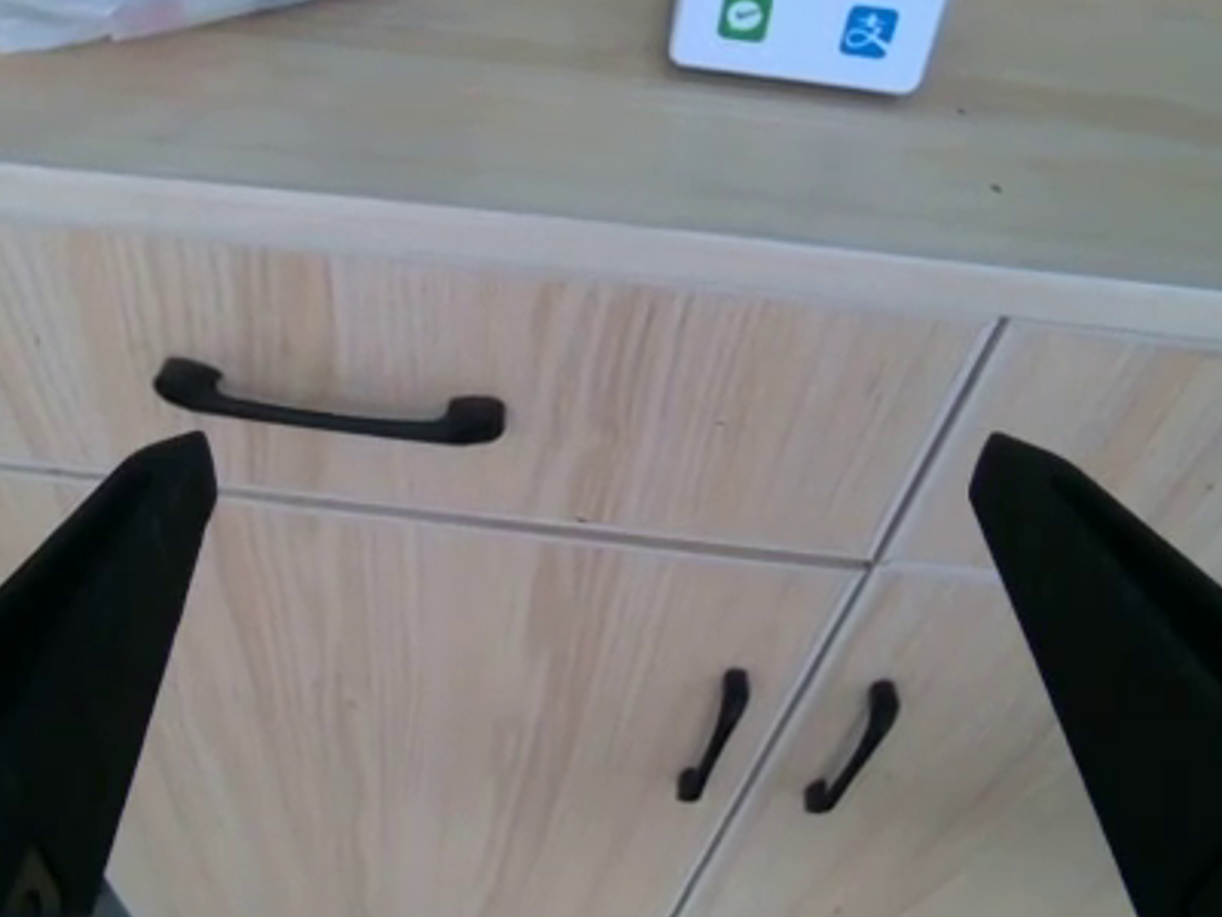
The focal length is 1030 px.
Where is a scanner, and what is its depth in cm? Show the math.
Location: (814, 4)
Opposite edges: (673, 15), (942, 15)
Size in pixels = 942 - 673 = 269 px
Actual size ≈ 9.4 cm
Depth = focal length · actual size / size in pixels = 1030 · 9.4 / 269 = 36.0 cm
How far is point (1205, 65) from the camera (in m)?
0.429
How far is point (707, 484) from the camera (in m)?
0.395
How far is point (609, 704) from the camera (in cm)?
52.5
